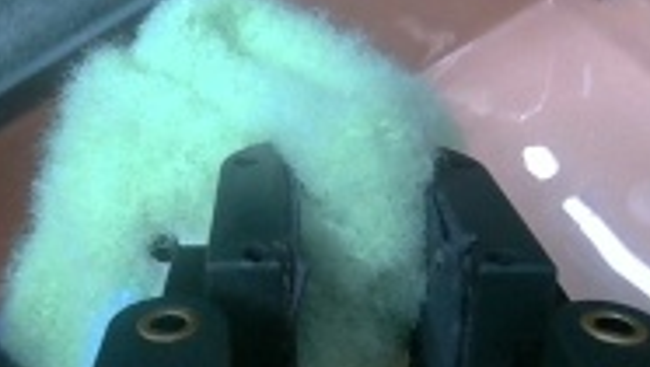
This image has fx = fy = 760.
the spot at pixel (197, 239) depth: 9.0 cm
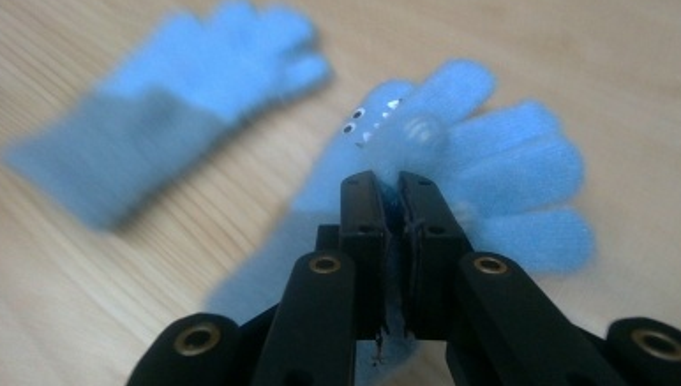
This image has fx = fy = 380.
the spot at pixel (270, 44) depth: 16.9 cm
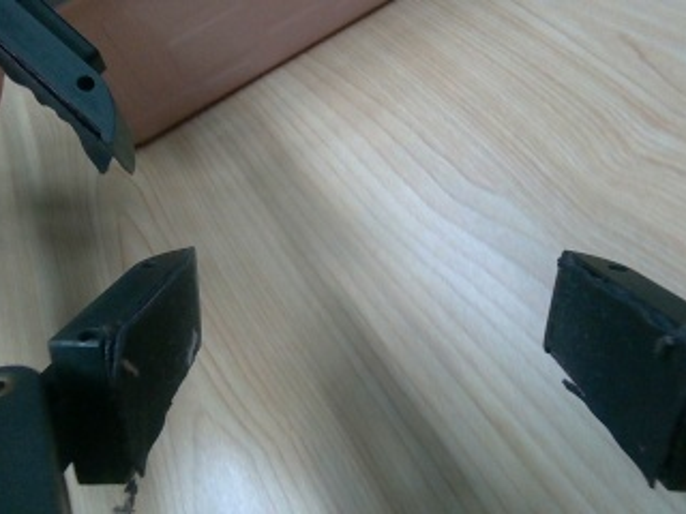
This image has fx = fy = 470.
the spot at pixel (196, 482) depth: 14.1 cm
